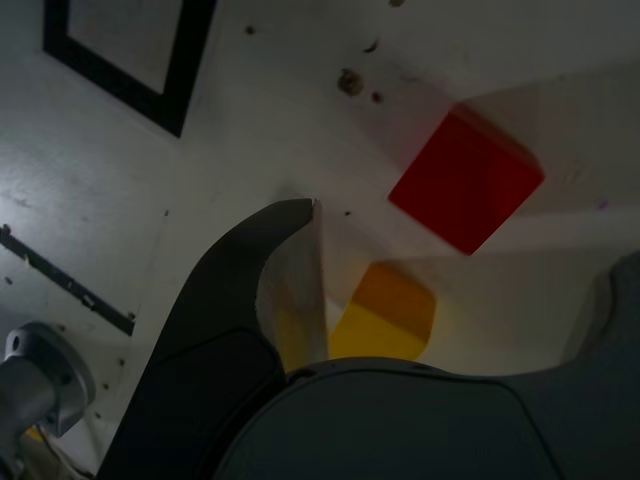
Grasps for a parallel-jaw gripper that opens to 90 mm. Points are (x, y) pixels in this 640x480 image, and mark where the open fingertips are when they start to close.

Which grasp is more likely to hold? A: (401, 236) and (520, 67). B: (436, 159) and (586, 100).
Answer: A

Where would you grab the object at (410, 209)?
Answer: [[403, 128], [525, 212]]

